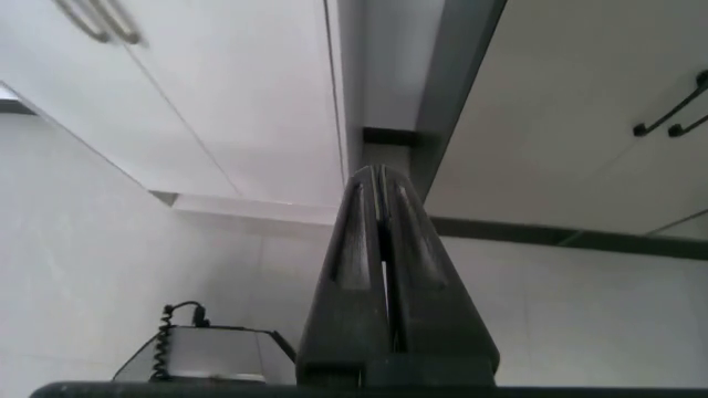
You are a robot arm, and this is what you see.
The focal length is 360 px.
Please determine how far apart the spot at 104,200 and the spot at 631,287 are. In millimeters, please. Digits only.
1590
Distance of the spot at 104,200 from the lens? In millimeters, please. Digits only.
1087
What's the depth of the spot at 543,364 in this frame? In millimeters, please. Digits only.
986
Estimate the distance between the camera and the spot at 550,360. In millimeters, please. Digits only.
989
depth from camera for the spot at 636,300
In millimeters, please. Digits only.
1037
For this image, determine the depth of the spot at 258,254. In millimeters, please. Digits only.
1032
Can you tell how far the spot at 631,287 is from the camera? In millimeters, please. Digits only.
1045
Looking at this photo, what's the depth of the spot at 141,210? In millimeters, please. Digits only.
1069
